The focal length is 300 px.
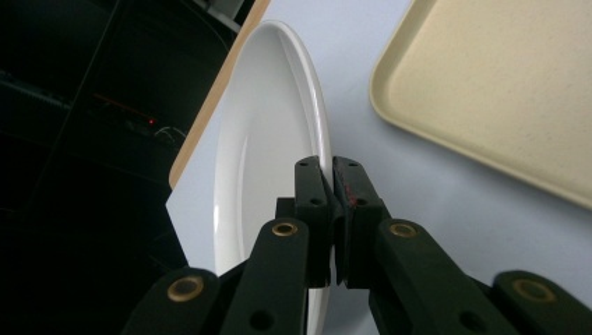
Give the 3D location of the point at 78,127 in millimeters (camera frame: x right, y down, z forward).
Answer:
(-730, -135, 1009)

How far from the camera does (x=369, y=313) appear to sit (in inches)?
6.69

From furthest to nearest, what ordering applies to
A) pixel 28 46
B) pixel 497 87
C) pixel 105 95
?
pixel 105 95 → pixel 28 46 → pixel 497 87

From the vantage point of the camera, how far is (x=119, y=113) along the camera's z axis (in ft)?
5.392

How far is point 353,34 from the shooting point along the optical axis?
0.250 m

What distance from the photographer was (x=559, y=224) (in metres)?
0.127

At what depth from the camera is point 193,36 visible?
1.490 meters

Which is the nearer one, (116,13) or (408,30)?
(408,30)

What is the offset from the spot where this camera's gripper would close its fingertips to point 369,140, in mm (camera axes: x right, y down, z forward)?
(40, -26, 94)

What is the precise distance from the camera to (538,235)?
13.0 cm

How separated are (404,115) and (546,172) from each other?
0.080 meters

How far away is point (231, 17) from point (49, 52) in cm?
82.5

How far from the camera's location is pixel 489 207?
0.146m

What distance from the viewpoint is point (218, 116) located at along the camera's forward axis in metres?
0.381

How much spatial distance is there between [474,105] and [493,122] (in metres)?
0.014

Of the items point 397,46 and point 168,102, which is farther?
point 168,102

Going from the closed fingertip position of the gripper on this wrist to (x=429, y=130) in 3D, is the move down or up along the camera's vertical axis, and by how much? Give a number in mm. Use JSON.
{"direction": "up", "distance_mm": 29}

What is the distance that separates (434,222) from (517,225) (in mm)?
37

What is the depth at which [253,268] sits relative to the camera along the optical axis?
60 millimetres

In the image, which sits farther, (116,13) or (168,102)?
(168,102)

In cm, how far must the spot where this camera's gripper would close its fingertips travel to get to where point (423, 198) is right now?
8.4

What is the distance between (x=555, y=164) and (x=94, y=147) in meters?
1.338

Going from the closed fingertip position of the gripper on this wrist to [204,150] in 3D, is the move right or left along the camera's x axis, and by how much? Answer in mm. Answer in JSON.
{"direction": "left", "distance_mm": 126}

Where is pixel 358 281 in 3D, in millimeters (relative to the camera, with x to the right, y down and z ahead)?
(16, 30, 79)

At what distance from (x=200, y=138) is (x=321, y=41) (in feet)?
0.694

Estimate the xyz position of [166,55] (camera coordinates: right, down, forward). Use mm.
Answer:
(-637, -554, 1482)

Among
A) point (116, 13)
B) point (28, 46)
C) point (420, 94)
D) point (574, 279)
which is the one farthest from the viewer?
point (28, 46)
